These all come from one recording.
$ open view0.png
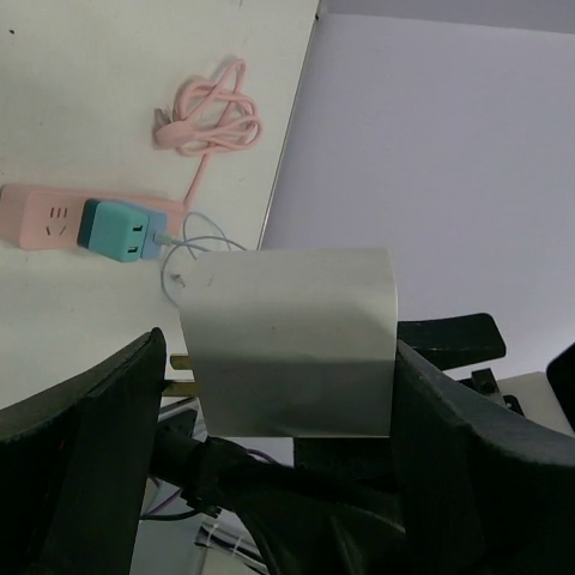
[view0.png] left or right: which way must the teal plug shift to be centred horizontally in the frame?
Right.
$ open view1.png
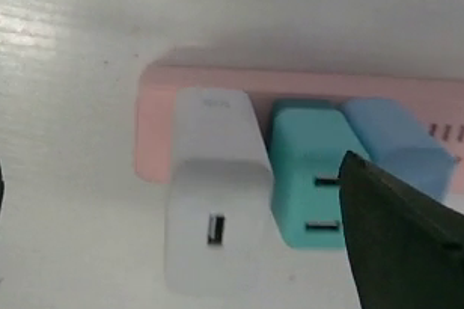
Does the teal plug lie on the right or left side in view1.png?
Right.
